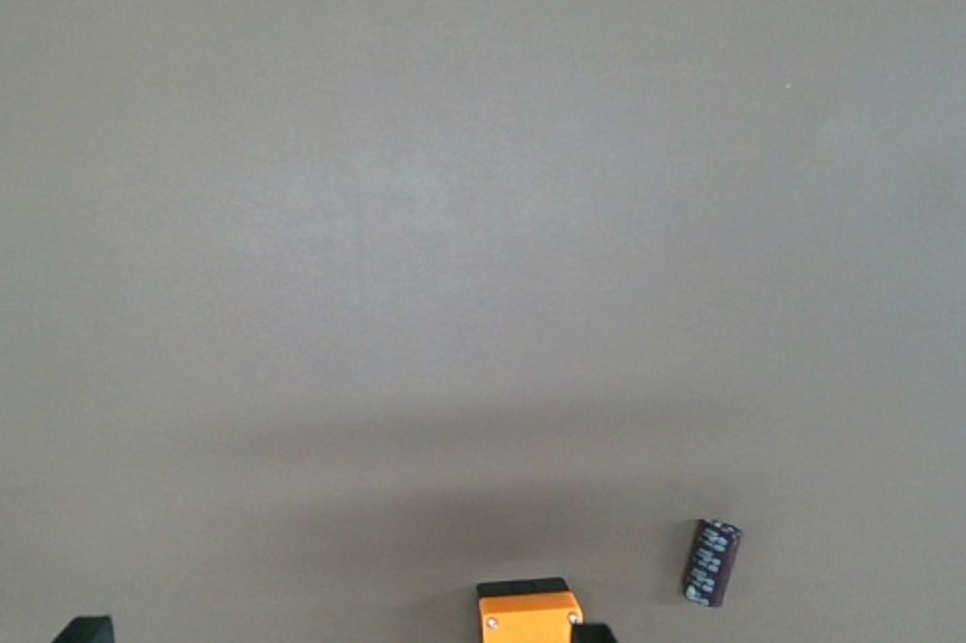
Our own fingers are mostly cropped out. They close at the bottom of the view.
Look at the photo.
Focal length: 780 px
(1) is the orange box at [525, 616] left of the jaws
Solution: No.
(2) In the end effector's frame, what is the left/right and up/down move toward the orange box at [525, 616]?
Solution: 105mm right, 169mm down.
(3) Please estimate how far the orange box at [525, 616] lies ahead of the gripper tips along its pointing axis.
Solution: Approximately 374mm.
